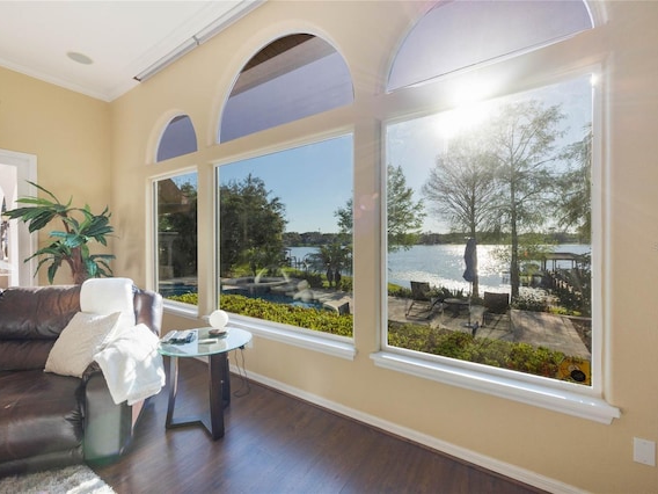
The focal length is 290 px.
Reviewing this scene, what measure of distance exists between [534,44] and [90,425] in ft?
11.2

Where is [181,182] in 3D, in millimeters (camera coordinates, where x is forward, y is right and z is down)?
(3633, -1909, -826)

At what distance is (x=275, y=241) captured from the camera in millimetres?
2895

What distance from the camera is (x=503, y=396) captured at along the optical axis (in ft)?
5.46

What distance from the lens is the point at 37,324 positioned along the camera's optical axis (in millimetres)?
2096

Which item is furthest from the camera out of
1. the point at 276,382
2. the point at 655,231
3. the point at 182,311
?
the point at 182,311

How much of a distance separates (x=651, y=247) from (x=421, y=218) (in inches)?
44.2

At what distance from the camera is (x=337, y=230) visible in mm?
2457

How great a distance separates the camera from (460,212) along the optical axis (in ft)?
6.36

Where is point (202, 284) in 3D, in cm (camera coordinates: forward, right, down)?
(320, -144, 43)

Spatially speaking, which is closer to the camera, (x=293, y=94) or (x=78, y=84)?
(x=293, y=94)

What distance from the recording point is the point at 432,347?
2.02 metres

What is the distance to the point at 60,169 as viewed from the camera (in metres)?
3.95

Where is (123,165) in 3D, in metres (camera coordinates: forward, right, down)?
(4.24, -3.11, -1.23)

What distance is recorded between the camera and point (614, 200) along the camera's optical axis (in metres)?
1.45

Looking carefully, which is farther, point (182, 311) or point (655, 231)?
point (182, 311)

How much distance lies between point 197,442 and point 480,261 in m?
2.22

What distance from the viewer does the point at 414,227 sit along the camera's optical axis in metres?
2.10

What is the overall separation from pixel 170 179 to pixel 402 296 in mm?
3361

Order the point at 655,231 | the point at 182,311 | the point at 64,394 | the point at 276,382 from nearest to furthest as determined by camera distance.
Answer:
the point at 655,231, the point at 64,394, the point at 276,382, the point at 182,311

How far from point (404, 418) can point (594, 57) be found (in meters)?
2.35

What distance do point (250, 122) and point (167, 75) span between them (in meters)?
1.68

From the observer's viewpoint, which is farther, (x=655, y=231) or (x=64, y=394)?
(x=64, y=394)
